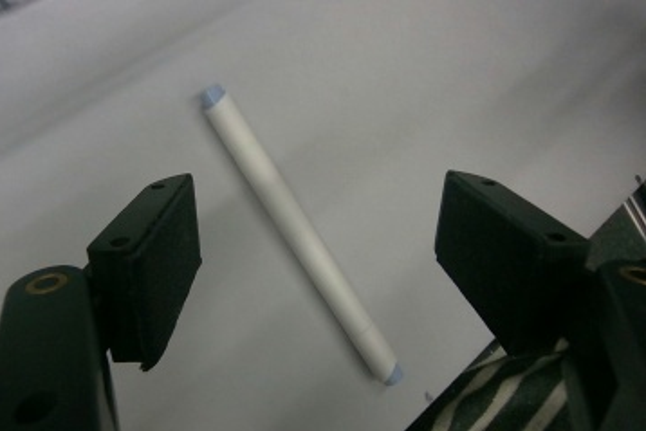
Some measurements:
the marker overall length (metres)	0.149
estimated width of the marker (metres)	0.012
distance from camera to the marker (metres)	0.166
